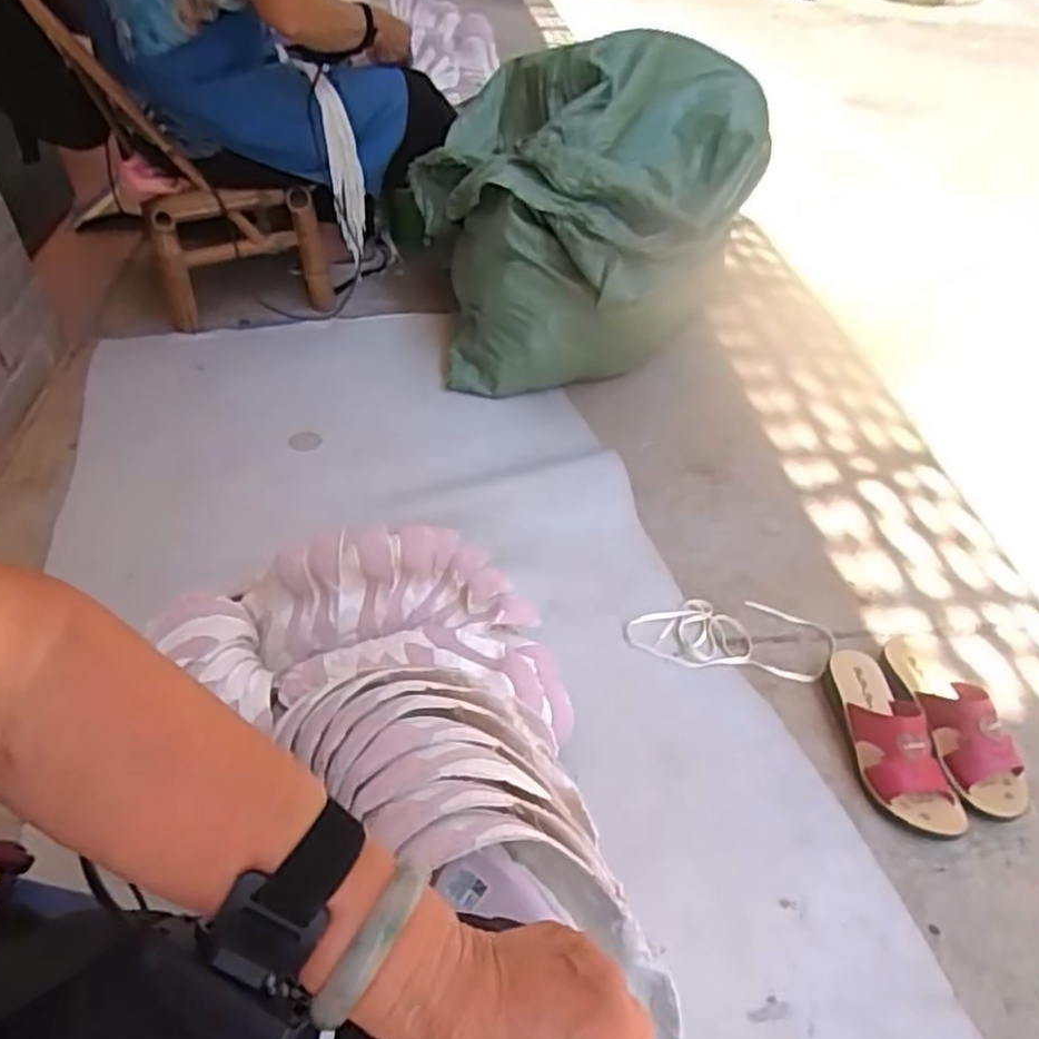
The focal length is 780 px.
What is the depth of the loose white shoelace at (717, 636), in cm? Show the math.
Edges: (628, 621), (834, 652)
Actual size ≈ 26.5 cm
Apparent size = √((834 - 628)² + (652 - 621)²) = 208 px
Depth = focal length × actual size / apparent size = 780 × 26.5 / 208 = 99.4 cm
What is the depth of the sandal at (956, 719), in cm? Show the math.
Edges: (902, 637), (1001, 821)
Actual size ≈ 23.9 cm
Apparent size = √((1001 - 902)² + (821 - 637)²) = 209 px
Depth = focal length × actual size / apparent size = 780 × 23.9 / 209 = 89.2 cm
